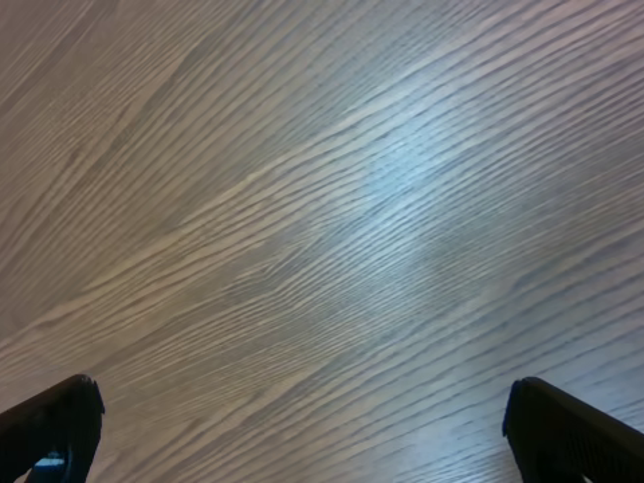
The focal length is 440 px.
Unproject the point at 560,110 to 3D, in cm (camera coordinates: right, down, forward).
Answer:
(15.3, -8.4, 28.5)

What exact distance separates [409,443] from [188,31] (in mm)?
381

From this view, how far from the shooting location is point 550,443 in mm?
82

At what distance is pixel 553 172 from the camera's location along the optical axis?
0.951ft

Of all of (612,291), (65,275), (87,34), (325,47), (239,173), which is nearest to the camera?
(612,291)

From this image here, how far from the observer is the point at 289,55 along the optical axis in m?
0.337

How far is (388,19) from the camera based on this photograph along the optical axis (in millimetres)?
311

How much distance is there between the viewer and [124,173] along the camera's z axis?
1.303 feet

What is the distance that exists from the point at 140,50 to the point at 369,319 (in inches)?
12.10

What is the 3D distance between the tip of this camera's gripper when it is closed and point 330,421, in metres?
0.287

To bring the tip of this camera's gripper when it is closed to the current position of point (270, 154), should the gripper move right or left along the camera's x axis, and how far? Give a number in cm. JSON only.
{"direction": "left", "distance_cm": 3.8}

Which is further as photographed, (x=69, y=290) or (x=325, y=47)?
(x=69, y=290)

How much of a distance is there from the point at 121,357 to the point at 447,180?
345mm

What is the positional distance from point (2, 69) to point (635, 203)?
57.1 centimetres

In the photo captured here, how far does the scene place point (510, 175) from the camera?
298 millimetres

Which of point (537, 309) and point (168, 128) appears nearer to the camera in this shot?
point (537, 309)

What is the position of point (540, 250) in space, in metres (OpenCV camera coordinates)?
(0.146, 0.006, 0.297)

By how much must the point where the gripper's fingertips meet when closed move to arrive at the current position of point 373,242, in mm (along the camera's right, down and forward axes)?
(43, -34, 237)

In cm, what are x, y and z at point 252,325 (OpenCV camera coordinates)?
(-5.9, 7.2, 37.1)

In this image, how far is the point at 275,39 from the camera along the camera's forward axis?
1.111ft

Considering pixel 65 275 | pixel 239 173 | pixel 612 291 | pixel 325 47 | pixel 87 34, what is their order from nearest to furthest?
pixel 612 291, pixel 325 47, pixel 239 173, pixel 87 34, pixel 65 275

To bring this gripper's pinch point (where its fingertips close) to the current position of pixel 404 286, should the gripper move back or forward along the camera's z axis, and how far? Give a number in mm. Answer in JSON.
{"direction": "forward", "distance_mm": 233}

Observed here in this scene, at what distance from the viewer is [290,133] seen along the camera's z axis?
0.343 metres

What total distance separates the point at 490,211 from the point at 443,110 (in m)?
0.077

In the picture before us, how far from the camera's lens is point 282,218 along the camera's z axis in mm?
353

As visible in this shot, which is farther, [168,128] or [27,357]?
[27,357]

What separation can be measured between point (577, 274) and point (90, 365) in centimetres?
44.3
